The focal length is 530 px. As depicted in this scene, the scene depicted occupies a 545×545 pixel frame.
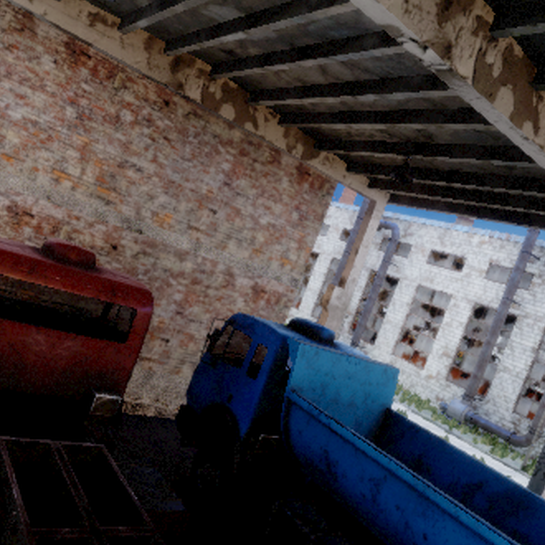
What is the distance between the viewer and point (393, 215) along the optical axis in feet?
128

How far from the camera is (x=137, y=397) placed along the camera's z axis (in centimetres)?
1338

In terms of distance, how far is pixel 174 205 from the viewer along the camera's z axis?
41.9ft

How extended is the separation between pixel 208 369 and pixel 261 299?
4.33m

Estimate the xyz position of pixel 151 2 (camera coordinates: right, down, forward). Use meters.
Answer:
(-2.10, -4.66, 9.22)

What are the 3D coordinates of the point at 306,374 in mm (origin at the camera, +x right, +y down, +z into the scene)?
(590, 1776, 9163)

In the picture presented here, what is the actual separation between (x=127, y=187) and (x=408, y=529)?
8980 millimetres

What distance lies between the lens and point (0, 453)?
6.22m

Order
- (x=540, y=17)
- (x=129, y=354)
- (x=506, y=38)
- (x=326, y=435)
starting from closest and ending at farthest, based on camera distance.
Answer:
(x=540, y=17) < (x=506, y=38) < (x=326, y=435) < (x=129, y=354)

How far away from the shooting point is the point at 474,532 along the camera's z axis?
19.7 ft

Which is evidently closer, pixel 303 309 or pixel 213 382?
pixel 213 382

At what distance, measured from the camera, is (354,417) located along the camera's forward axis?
392 inches

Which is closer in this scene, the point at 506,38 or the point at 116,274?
the point at 506,38

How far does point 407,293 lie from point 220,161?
25.9m

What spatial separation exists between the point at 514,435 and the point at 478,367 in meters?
4.02

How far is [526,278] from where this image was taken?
4457 centimetres

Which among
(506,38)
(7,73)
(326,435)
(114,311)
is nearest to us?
(506,38)

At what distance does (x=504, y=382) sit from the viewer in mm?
29590

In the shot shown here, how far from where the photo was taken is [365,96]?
30.4ft

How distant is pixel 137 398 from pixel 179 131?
264 inches

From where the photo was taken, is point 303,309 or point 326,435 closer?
point 326,435

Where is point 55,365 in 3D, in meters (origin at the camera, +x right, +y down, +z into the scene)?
(-3.34, 1.45, 8.10)

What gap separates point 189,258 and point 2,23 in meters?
6.21
